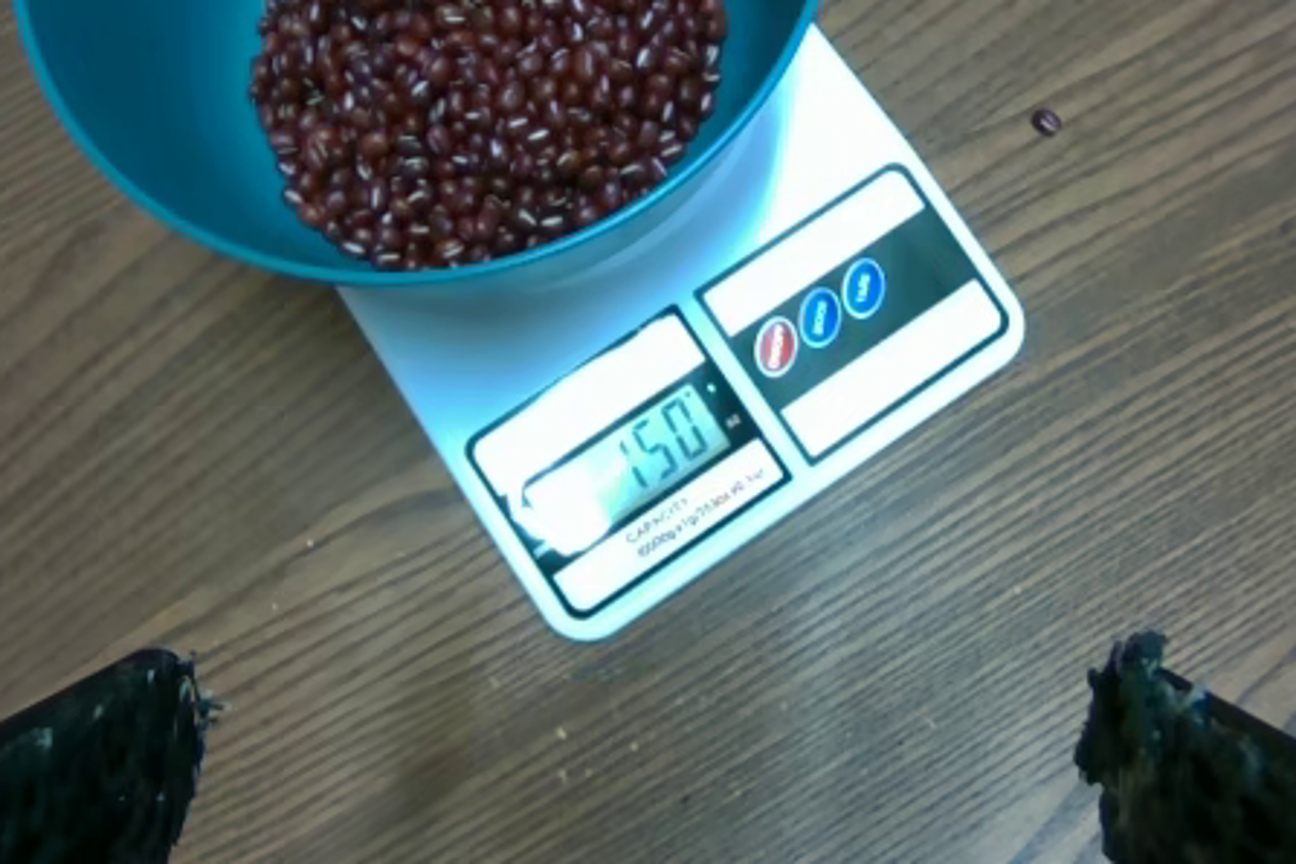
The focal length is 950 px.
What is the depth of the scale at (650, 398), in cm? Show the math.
True span ≈ 15.3 cm
Edges: (453, 478), (929, 172)
Span in pixels = √((929 − 453)² + (478 − 172)²) = 566 px
Distance = focal length × true span ÷ span in pixels = 950 × 15.3 ÷ 566 = 25.7 cm
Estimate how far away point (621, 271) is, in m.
0.25
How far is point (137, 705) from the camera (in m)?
0.09
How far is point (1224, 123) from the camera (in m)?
0.28
